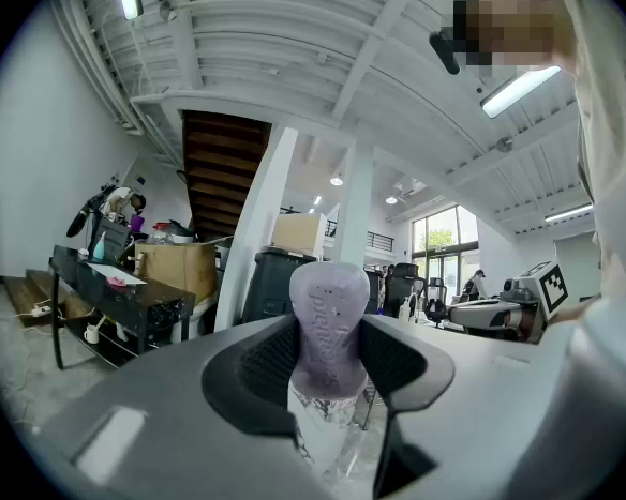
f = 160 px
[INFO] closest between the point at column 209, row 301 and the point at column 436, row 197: the point at column 209, row 301
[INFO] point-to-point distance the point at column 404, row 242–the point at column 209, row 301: 7.6 meters
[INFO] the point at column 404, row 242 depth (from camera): 6.8 meters
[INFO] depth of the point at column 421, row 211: 6.0 meters
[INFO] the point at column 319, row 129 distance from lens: 1.4 meters
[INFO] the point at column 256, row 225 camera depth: 1.6 meters
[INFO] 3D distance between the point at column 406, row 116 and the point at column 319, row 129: 1.0 meters
